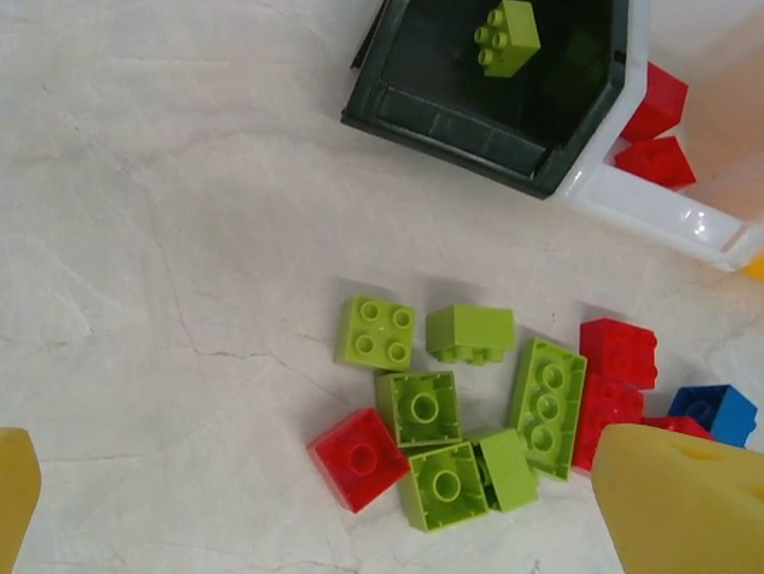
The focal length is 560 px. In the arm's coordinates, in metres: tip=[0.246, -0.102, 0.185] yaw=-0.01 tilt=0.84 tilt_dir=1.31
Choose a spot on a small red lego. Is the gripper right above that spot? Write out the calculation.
Small red lego: pixel (661, 110)
Where the gripper would land: (209, 452)
Offset right in the picture ≈ 0.250 m
Offset up in the picture ≈ 0.190 m
Picture right, in the arm's axes = (cos(yaw), sin(yaw)) = (cos(-0.01), sin(-0.01)) = (1.000, -0.010)
Picture up, in the arm's axes = (-sin(yaw), cos(yaw)) = (0.010, 1.000)
Move = offset right * picture right + offset up * picture up = 0.250 * (1.000, -0.010) + 0.190 * (0.010, 1.000) = (0.252, 0.188) m
Target = tip + move = (0.246, -0.102) + (0.252, 0.188) = (0.498, 0.086) m
Distance to move = sqrt(0.252^2 + 0.188^2) = 0.314 m
Lined up (within 0.02 m)? 0.314 >= 0.02, so no
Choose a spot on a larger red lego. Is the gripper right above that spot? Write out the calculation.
Larger red lego: pixel (609, 401)
Where the gripper would land: (209, 452)
Offset right in the picture ≈ 0.195 m
Offset up in the picture ≈ 0.023 m
Picture right, in the arm's axes = (cos(yaw), sin(yaw)) = (cos(-0.01), sin(-0.01)) = (1.000, -0.010)
Picture up, in the arm's axes = (-sin(yaw), cos(yaw)) = (0.010, 1.000)
Move = offset right * picture right + offset up * picture up = 0.195 * (1.000, -0.010) + 0.023 * (0.010, 1.000) = (0.195, 0.021) m
Target = tip + move = (0.246, -0.102) + (0.195, 0.021) = (0.441, -0.081) m
Distance to move = sqrt(0.195^2 + 0.021^2) = 0.196 m
Lined up (within 0.02 m)? 0.196 >= 0.02, so no
